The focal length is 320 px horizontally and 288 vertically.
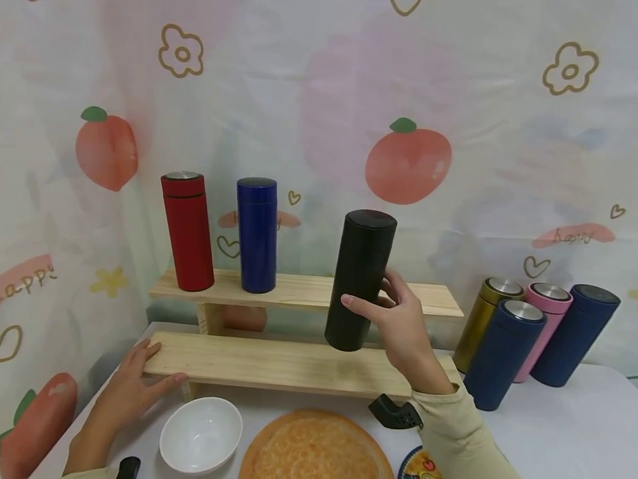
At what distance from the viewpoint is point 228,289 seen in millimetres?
574

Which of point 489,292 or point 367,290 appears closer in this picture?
point 367,290

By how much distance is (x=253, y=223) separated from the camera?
515 mm

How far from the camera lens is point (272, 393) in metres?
0.58

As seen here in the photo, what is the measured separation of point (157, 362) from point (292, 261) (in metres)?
0.31

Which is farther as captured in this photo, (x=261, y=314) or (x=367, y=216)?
(x=261, y=314)

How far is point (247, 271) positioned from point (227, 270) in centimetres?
10.2

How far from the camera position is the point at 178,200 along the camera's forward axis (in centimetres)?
49.3

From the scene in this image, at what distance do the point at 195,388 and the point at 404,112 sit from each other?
25.53 inches

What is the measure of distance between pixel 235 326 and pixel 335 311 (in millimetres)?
345

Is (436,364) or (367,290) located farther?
(367,290)

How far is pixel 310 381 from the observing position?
0.52 metres

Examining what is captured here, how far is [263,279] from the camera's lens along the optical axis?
1.853ft

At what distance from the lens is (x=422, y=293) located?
0.61m

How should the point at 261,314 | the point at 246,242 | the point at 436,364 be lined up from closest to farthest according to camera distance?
the point at 436,364, the point at 246,242, the point at 261,314

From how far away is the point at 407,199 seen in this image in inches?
23.90

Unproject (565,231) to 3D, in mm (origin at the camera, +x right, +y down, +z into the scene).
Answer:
(446, -17, 615)

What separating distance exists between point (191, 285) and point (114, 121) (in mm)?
361

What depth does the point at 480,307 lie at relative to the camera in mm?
598

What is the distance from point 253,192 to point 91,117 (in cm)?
30.7

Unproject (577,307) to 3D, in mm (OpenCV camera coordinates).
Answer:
(427, 125, 562)

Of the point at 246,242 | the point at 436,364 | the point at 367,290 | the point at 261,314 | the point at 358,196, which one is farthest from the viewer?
the point at 261,314

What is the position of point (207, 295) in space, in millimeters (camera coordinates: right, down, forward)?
(-196, 110, 552)
